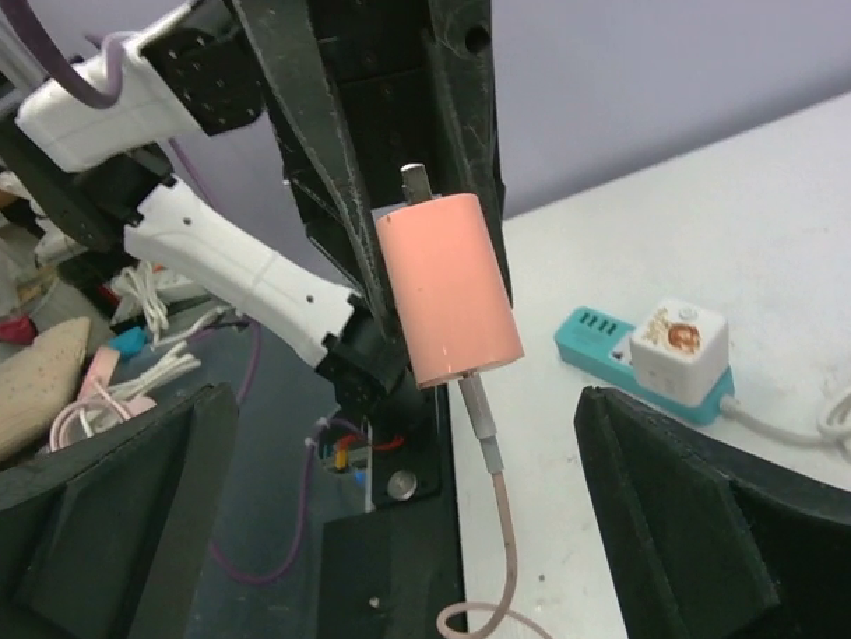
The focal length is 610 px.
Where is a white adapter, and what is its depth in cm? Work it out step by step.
Location: (681, 337)
Opposite edges: (633, 330), (725, 370)
Apparent size = √((725 − 633)² + (370 − 330)²) = 100 px
Physical size ≈ 8.0 cm
Distance from the camera = focal length × physical size / apparent size = 610 × 8.0 / 100 = 48.8 cm
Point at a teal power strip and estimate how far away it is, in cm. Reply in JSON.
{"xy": [591, 334], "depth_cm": 57.0}
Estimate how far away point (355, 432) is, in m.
0.642
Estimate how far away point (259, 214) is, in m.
0.796
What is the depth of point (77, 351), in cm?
122.0
